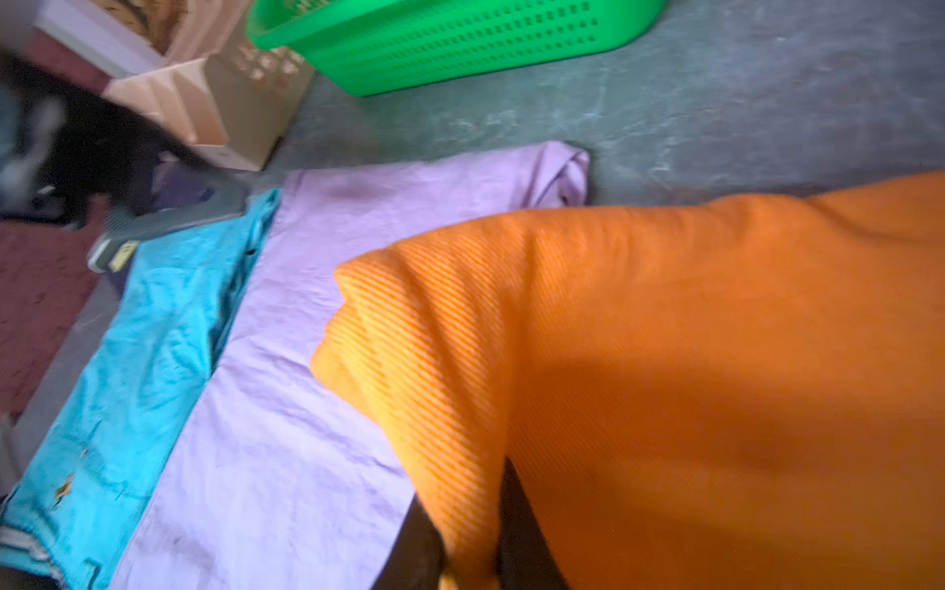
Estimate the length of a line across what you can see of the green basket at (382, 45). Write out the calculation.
Actual span ≈ 29.5 cm
Opposite edges: (259, 47), (615, 47)
Span in the image = 615 - 259 = 356 px
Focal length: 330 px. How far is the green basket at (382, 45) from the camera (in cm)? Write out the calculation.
Depth = focal length × actual span / span in the image = 330 × 29.5 / 356 = 27.3 cm
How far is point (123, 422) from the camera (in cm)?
30.0
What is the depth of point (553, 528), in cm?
10.1
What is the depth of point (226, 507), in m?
0.223
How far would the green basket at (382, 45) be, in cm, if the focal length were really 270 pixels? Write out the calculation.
Depth = focal length × actual span / span in the image = 270 × 29.5 / 356 = 22.4 cm
